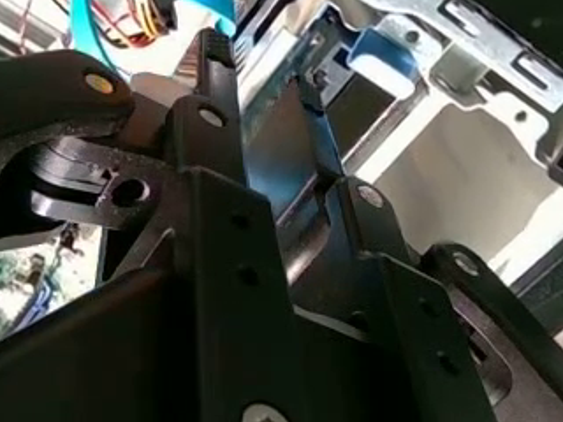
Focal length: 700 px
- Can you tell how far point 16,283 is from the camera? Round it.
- The picture puts point 16,283 at a depth of 38cm.
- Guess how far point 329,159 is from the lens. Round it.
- The scene depth at point 329,159 is 14cm.
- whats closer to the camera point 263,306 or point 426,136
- Between point 263,306 and point 426,136, the lens is nearest to point 263,306.
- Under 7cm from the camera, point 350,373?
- No
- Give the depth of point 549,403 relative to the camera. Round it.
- The camera is separated from point 549,403 by 11cm.
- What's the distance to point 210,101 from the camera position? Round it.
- In this image, the depth of point 210,101 is roughly 12cm.
